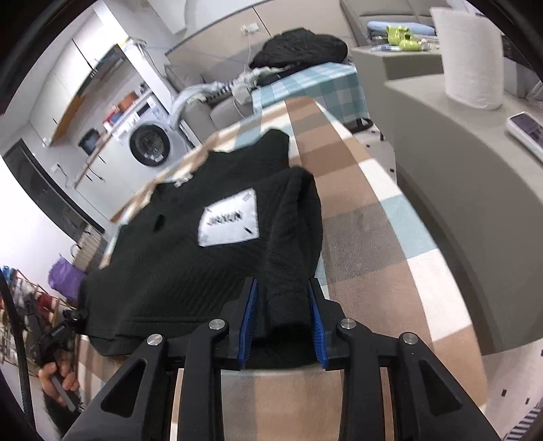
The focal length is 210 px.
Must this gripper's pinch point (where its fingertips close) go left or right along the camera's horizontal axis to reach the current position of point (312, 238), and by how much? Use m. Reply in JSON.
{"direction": "right", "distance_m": 0.028}

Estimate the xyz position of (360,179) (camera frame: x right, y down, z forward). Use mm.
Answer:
(90, -57, 207)

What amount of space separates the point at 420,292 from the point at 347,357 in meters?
0.10

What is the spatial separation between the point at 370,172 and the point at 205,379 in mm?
231

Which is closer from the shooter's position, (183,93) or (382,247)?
(382,247)

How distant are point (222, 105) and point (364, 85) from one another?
3.891 feet

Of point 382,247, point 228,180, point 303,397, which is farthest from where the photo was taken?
point 228,180

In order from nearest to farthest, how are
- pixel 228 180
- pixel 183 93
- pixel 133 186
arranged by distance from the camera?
pixel 228 180
pixel 183 93
pixel 133 186

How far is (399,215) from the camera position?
0.530ft

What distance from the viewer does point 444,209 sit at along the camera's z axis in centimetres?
20.1

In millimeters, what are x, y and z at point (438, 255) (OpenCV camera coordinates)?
(127, 18, 127)

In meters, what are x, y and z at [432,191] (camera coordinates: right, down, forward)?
(0.211, -0.055, 0.218)

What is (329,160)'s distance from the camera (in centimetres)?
24.7

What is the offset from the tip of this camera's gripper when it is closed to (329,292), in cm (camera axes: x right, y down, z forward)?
(3.9, 1.0, 2.3)

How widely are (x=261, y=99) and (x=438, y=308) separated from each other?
117.5 cm

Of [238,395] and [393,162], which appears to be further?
[393,162]

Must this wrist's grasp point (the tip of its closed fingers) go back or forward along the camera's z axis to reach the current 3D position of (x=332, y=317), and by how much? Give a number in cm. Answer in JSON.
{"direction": "back", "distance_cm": 4.8}

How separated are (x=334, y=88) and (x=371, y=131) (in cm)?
36.4

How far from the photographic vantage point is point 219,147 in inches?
18.49

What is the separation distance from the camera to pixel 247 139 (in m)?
0.42

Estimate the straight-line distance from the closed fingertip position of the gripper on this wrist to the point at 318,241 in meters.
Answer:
0.06

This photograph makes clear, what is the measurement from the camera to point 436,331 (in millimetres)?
95

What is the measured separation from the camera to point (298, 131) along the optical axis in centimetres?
33.6

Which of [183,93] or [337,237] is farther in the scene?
[183,93]

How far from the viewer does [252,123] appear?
475 millimetres

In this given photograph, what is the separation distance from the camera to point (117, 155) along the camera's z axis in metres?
1.83
